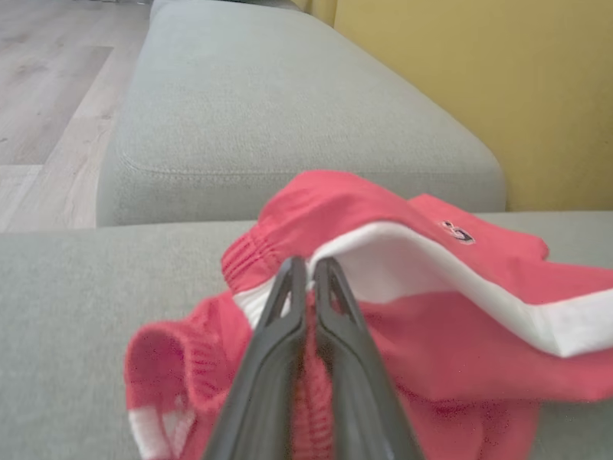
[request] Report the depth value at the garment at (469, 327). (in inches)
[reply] 5.5 inches.
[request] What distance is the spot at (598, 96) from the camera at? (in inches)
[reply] 18.3 inches.
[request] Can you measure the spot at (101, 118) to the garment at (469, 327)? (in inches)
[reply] 54.5 inches.
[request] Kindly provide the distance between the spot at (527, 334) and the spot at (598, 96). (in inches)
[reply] 18.7 inches.
